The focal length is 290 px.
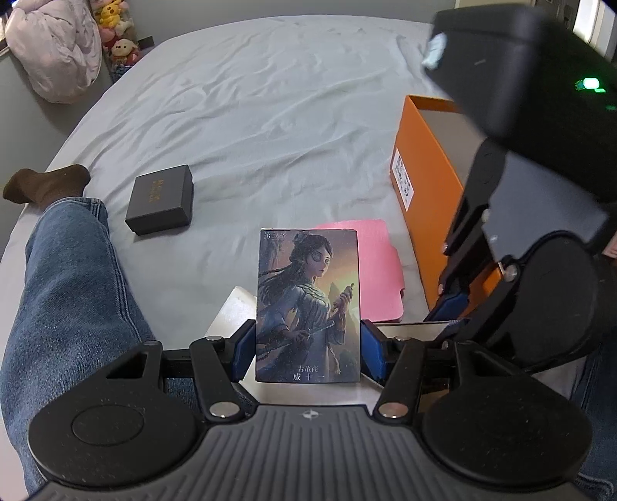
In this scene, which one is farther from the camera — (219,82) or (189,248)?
(219,82)

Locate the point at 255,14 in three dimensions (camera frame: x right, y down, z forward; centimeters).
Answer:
(-39.4, -169.9, 147.2)

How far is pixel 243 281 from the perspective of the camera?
28.5 centimetres

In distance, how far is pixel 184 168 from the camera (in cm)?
32.8

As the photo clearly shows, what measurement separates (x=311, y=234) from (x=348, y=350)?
0.06m

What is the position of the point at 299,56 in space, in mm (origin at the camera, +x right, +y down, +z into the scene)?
(-29, -507, 605)

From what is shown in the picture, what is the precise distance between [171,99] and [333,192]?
45.4 cm

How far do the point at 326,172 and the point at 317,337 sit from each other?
0.894ft

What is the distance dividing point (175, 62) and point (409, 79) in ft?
2.23

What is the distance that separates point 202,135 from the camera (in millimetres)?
420

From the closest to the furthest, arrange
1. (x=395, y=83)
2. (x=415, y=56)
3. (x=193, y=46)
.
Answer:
(x=395, y=83) → (x=415, y=56) → (x=193, y=46)

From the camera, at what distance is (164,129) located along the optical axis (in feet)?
1.45

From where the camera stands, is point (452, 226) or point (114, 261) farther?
point (114, 261)

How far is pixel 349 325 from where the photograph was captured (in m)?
0.14

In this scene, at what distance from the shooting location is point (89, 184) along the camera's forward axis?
38.4 centimetres

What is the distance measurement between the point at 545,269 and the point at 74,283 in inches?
11.91

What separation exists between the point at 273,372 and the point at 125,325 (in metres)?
0.15

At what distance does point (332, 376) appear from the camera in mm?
127

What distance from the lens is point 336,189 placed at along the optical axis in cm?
34.7

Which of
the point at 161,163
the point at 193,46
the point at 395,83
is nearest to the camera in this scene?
the point at 161,163

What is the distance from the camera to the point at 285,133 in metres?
0.41

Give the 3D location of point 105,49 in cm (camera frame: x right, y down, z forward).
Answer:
(-149.3, -149.8, 126.4)

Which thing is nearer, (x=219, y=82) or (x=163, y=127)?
(x=163, y=127)
